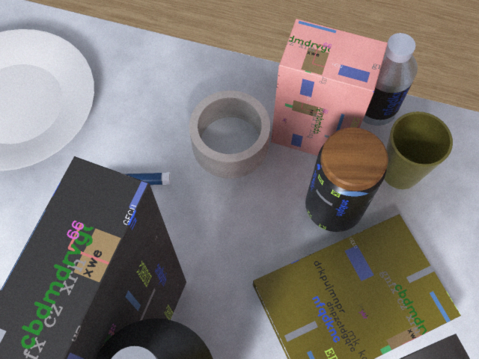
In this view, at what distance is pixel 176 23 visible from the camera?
161.7 cm

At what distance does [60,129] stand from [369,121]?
38.8 cm

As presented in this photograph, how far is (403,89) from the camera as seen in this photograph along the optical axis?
0.658 metres

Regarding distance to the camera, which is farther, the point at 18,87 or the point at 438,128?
the point at 18,87

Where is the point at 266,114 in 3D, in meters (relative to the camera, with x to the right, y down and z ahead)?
(0.033, -0.077, 0.684)

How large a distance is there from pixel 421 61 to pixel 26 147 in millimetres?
1178

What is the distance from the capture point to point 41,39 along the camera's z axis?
76.5 cm

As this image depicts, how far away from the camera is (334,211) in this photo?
2.007ft

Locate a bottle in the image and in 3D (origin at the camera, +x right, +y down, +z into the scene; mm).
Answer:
[392, 80], at (172, -111, 644)

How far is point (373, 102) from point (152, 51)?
30.5cm

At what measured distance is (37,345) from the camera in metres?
0.344

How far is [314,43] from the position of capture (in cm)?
57.9

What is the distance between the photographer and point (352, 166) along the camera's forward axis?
1.826ft

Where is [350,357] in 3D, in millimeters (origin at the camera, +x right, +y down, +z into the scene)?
(116, 185, 597)

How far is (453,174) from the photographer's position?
0.705m

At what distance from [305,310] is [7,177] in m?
0.394

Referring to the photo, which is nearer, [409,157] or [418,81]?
[409,157]

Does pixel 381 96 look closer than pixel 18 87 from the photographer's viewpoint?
Yes
